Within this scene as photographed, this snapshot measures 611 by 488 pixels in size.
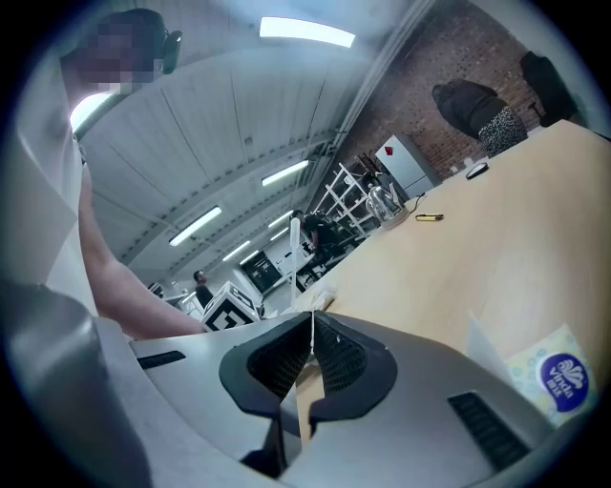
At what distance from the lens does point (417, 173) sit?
1.898 meters

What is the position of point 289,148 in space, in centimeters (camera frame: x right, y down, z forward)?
(-48.1, -203.3, 272.5)

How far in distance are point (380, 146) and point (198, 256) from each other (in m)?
5.549

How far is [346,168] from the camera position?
331.1 centimetres

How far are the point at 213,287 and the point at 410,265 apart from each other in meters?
5.543

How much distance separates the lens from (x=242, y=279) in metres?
4.561

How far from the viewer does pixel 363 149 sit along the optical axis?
9.681ft

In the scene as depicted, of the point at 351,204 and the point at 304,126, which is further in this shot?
the point at 351,204

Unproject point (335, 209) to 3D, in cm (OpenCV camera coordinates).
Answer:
(72.1, -107.3, 439.1)

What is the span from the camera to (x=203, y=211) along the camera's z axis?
254.6cm

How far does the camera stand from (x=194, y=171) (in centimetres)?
170.7

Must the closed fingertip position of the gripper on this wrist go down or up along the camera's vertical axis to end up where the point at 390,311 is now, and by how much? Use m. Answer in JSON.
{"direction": "down", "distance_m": 0.066}

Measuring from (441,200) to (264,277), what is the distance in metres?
4.981

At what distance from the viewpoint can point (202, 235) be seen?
334.7 centimetres

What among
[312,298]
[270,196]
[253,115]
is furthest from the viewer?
[270,196]

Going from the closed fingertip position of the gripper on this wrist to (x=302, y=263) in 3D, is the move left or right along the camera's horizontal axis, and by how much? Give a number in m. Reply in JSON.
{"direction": "left", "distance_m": 0.158}

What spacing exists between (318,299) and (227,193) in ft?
10.616

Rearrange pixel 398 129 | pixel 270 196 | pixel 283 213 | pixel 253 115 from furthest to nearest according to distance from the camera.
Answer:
1. pixel 283 213
2. pixel 270 196
3. pixel 398 129
4. pixel 253 115

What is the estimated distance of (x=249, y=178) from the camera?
108.72 inches

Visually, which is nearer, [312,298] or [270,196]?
[312,298]

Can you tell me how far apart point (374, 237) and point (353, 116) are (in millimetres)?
3201

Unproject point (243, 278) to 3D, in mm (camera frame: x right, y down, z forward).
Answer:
(-2332, 1202, 4581)

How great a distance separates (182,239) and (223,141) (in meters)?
1.937

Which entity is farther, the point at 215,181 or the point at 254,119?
the point at 215,181

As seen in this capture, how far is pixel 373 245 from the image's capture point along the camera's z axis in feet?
2.034

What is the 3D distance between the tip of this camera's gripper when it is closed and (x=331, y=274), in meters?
0.583

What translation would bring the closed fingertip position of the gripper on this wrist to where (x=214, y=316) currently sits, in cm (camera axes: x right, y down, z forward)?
(-12.6, 4.7, 5.5)
